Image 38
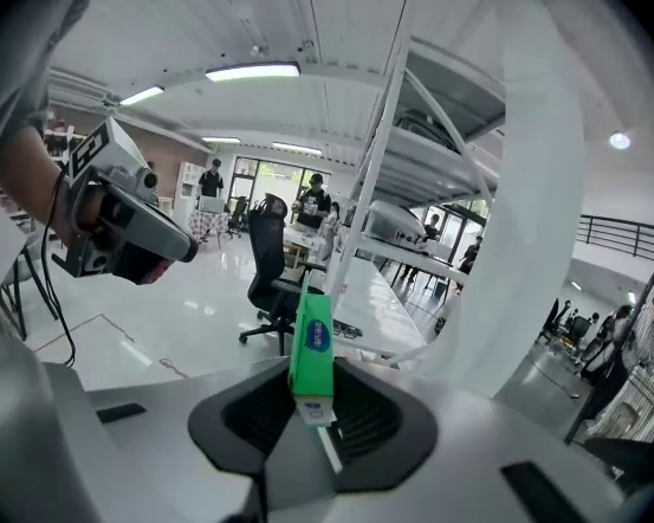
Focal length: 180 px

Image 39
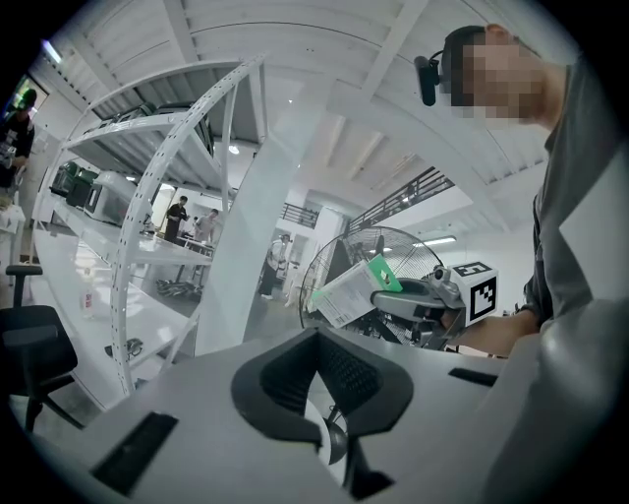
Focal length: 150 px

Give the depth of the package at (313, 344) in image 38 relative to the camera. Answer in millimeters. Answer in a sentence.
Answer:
Relative to the camera, the package at (313, 344) in image 38 sits at a depth of 92 millimeters.
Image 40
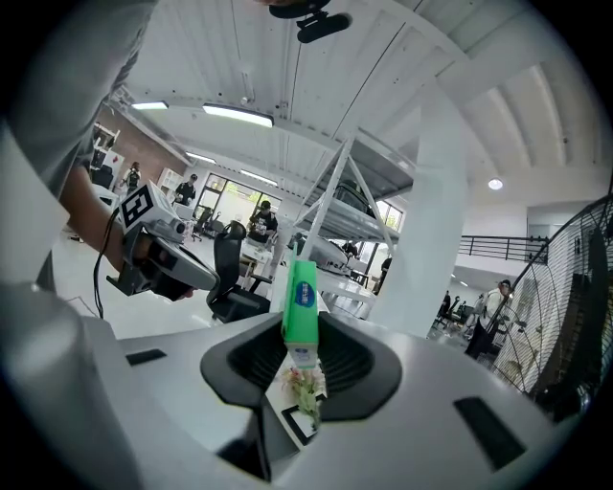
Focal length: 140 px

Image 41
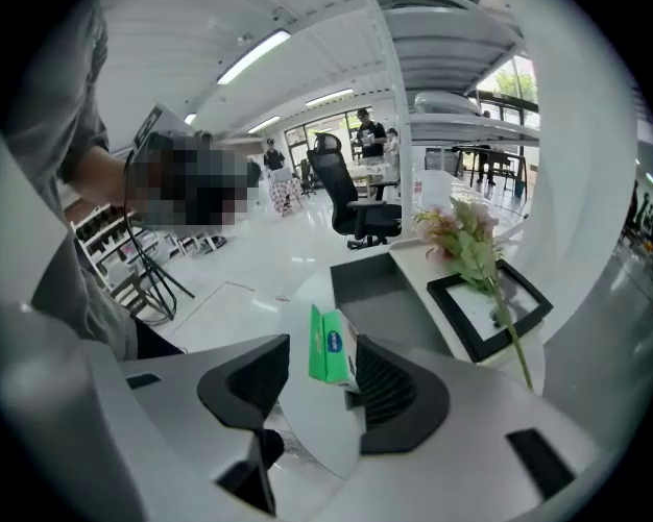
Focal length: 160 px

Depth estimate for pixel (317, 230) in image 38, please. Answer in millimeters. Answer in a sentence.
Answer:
The scene depth at pixel (317, 230) in image 38 is 2713 millimeters.
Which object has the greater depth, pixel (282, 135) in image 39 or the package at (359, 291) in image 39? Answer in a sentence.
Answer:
For pixel (282, 135) in image 39 versus the package at (359, 291) in image 39, the deeper object is pixel (282, 135) in image 39.
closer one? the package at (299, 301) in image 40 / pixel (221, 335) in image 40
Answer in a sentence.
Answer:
Out of the package at (299, 301) in image 40 and pixel (221, 335) in image 40, closest to the camera is pixel (221, 335) in image 40.
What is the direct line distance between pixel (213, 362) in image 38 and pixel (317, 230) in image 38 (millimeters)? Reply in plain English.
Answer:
Straight-line distance, pixel (213, 362) in image 38 to pixel (317, 230) in image 38: 2181 millimeters.
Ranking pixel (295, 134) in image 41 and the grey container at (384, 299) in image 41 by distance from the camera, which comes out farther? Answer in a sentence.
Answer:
In terms of distance to the camera, between pixel (295, 134) in image 41 and the grey container at (384, 299) in image 41 the larger belongs to pixel (295, 134) in image 41.
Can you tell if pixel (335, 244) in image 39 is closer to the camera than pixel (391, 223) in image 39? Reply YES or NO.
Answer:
YES.
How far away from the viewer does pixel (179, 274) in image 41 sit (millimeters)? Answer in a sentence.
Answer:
Pixel (179, 274) in image 41 sits 2039 millimeters from the camera.
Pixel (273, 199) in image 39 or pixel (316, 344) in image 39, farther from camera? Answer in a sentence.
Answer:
Of pixel (273, 199) in image 39 and pixel (316, 344) in image 39, the more distant from the viewpoint is pixel (273, 199) in image 39.
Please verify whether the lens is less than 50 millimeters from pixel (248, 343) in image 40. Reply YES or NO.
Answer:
NO.
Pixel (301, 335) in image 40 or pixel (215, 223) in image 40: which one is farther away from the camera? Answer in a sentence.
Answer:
Of pixel (301, 335) in image 40 and pixel (215, 223) in image 40, the more distant from the viewpoint is pixel (215, 223) in image 40.
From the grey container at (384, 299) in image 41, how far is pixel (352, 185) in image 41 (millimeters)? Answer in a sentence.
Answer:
Measured in 3D, the distance from the grey container at (384, 299) in image 41 to pixel (352, 185) in image 41 is 1276 millimeters.
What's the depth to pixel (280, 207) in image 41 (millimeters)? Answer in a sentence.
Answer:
Measured from the camera, pixel (280, 207) in image 41 is 3267 millimeters away.
